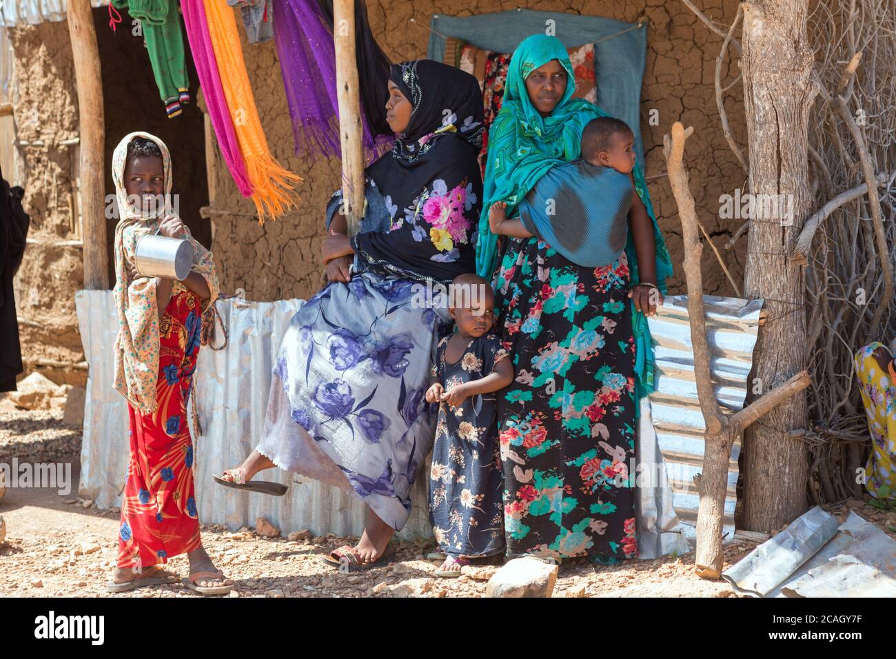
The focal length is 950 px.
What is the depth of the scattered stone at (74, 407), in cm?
655.9
